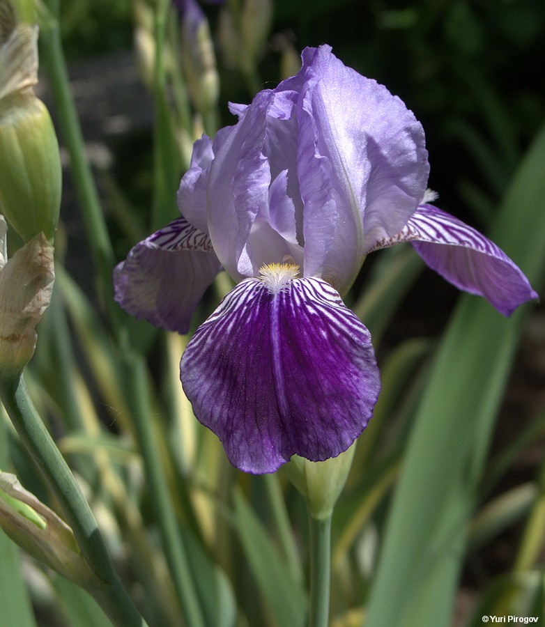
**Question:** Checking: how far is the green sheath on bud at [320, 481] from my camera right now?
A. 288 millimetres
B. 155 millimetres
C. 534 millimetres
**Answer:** A

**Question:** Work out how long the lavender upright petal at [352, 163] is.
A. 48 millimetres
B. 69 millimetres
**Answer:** B

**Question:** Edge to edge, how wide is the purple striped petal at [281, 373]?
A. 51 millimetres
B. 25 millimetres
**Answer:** A

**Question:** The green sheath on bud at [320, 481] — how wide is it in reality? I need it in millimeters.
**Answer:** 17 millimetres

